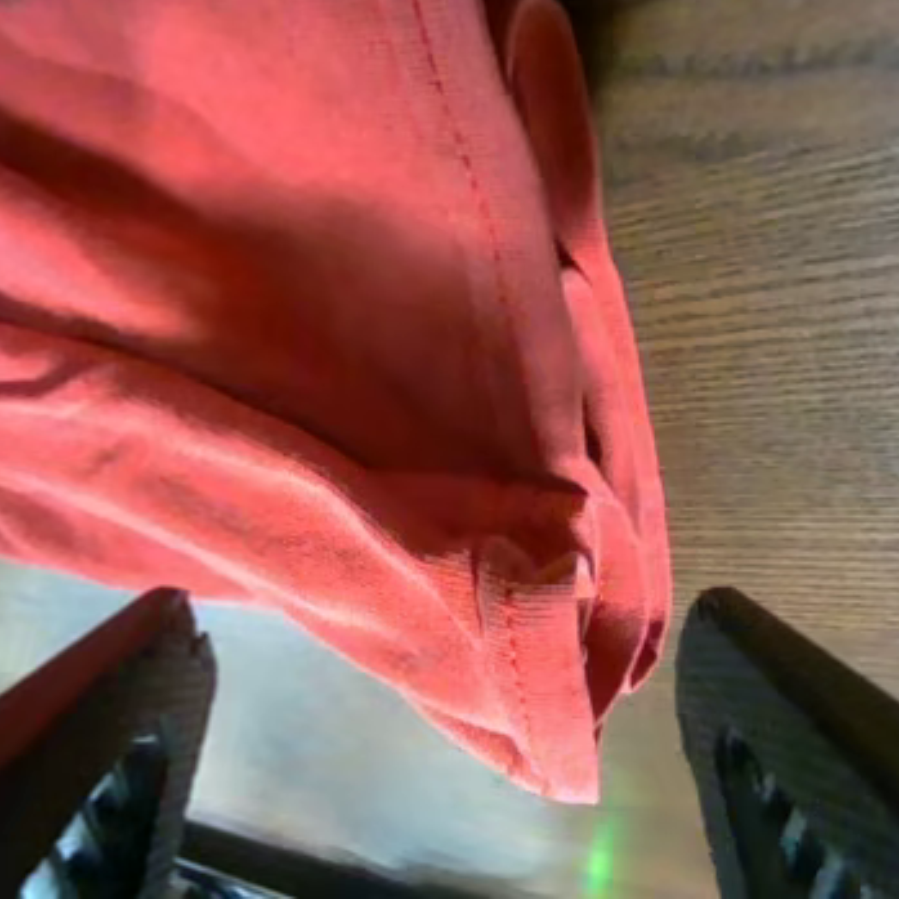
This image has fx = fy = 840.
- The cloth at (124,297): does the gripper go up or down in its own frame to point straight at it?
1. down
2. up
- 2. up
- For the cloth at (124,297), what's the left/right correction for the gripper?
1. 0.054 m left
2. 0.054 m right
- 1. 0.054 m left
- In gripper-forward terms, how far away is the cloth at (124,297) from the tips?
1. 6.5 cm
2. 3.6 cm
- 1. 6.5 cm
